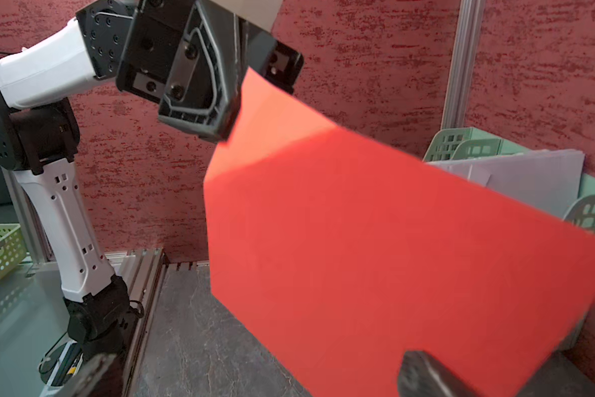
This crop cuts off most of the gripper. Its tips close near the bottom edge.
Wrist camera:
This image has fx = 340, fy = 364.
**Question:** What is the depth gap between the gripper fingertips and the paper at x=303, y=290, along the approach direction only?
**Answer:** Looks like 3.0 cm.

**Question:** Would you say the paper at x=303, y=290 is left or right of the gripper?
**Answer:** Hmm, right.

